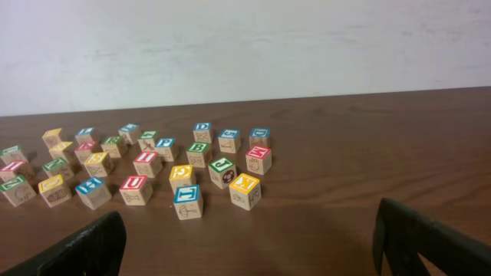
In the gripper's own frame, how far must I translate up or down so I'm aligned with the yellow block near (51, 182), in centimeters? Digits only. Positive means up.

-14.2

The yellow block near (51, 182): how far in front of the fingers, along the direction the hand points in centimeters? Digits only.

22.9

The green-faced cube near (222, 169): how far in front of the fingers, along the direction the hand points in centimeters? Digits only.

22.7

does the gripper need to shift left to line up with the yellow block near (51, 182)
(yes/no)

Yes.

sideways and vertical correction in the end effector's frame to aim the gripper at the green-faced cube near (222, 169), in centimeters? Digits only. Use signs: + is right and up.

(-3.0, -11.6)

